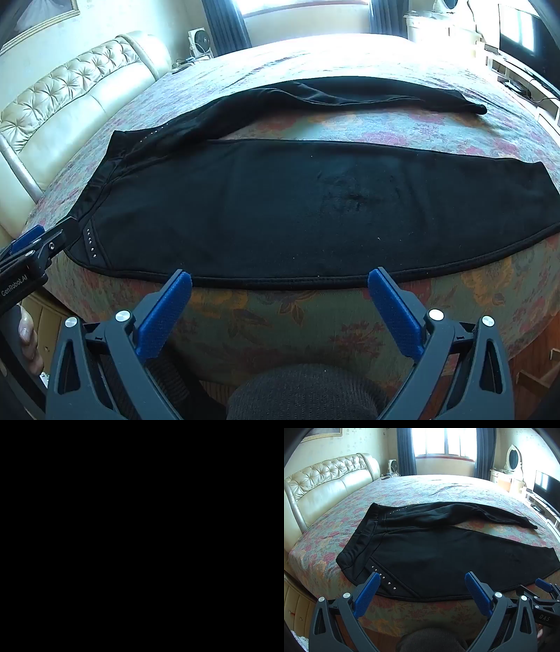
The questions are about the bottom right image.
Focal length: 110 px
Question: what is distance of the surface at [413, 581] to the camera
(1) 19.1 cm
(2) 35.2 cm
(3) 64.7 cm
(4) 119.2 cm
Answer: (1)

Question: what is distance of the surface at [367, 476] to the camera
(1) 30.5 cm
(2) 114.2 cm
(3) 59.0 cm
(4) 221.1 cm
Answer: (2)

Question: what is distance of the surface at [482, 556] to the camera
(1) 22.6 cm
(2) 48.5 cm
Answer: (1)

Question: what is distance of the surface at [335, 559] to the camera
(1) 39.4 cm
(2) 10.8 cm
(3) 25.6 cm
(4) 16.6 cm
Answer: (3)

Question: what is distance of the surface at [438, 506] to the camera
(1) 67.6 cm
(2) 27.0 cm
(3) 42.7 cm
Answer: (3)

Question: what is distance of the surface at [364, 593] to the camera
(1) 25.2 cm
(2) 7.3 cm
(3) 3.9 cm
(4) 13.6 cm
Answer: (2)

